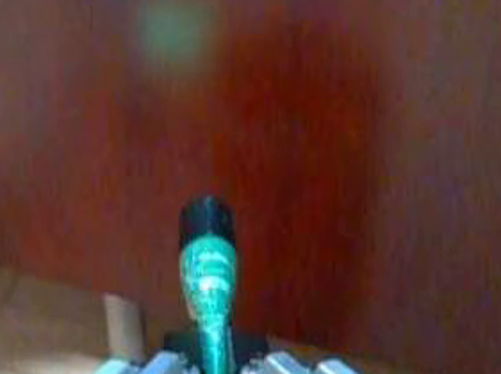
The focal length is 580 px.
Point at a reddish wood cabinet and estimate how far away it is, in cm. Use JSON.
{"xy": [410, 79], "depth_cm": 41.1}
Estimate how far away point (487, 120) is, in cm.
40.8
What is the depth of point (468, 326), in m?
0.491
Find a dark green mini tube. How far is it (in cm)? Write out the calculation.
Position in the image: (209, 287)
Edges: (188, 304), (234, 304)
Apparent size = 234 - 188 = 46 px
Actual size ~ 1.7 cm
Depth = focal length * actual size / apparent size = 580 * 1.7 / 46 = 21.4 cm
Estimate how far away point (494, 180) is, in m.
0.426
